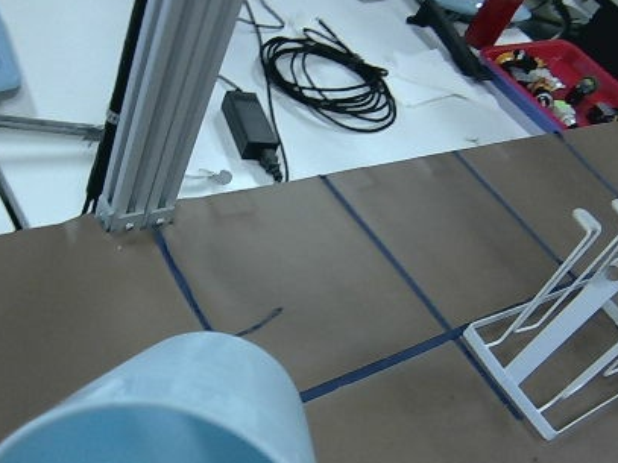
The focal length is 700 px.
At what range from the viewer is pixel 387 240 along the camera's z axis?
780 millimetres

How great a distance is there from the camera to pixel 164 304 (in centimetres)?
60.1

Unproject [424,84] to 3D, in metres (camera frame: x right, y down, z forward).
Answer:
(0.196, -0.251, 1.237)

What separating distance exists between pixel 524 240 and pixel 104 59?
0.593 m

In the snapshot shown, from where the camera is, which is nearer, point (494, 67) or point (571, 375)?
point (571, 375)

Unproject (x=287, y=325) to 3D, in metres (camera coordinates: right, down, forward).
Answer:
(-0.019, 0.086, 0.638)

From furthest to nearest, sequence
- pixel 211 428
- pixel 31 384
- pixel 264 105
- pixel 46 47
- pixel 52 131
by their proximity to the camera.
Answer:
pixel 264 105
pixel 46 47
pixel 52 131
pixel 31 384
pixel 211 428

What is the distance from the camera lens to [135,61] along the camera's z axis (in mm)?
530

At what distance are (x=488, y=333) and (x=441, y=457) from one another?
0.177m

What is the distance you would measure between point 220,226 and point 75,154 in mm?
225

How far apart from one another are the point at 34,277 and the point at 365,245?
345 mm

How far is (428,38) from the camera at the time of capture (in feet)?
4.495

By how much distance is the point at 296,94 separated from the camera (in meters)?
1.052

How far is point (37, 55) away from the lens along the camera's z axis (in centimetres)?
90.0

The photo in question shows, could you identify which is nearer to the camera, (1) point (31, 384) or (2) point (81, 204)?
(1) point (31, 384)

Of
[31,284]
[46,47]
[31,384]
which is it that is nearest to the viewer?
[31,384]

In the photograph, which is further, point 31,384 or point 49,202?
point 49,202

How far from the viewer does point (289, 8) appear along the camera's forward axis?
1244 mm

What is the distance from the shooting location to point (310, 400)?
589mm

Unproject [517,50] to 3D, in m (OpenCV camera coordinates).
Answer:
(0.392, -0.340, 1.382)

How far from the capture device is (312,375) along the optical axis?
60.7 cm

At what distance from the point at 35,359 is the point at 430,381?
35.1 centimetres

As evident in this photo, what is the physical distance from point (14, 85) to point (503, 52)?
91.8cm
